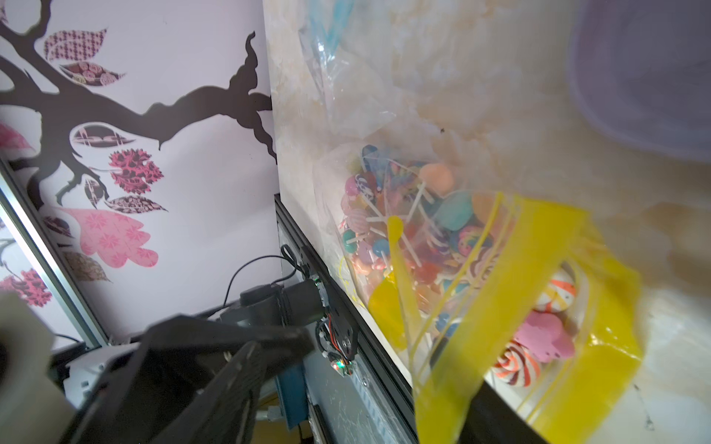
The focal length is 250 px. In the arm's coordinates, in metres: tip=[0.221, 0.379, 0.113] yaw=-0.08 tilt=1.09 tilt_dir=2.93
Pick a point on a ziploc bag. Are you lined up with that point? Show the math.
Ziploc bag: at (457, 256)
Spot straight below the gripper: (511, 281)
Gap right in the picture ~ -0.026 m
Gap up in the picture ~ 0.005 m
Picture right, in the arm's axes = (cos(yaw), sin(yaw)) = (cos(-0.08), sin(-0.08)) = (0.997, -0.080)
Picture up, in the arm's axes = (-sin(yaw), cos(yaw)) = (0.080, 0.997)
Move = gap right * picture right + gap up * picture up = -0.026 * (0.997, -0.080) + 0.005 * (0.080, 0.997) = (-0.026, 0.007) m
New position = tip + move = (0.221, 0.379) + (-0.026, 0.007) = (0.195, 0.386) m
Length of the move = sqrt((-0.026)**2 + 0.007**2) = 0.027 m
Lined up (within 0.02 m)? 0.027 >= 0.02, so no
